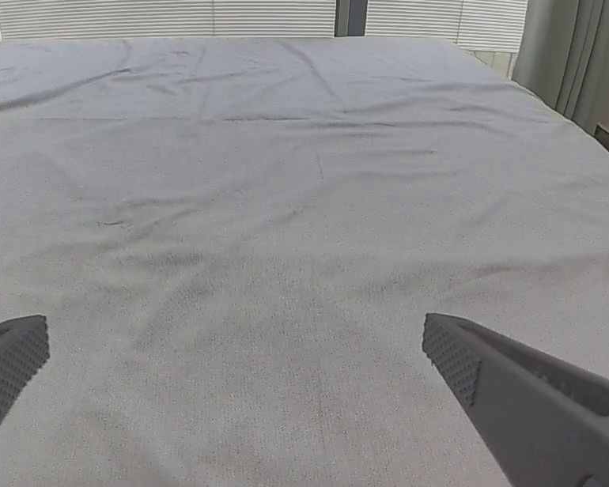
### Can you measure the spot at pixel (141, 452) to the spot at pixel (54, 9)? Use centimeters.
155.9

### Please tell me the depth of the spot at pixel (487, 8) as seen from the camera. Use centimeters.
133.9

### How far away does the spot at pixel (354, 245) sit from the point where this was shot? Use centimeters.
49.8

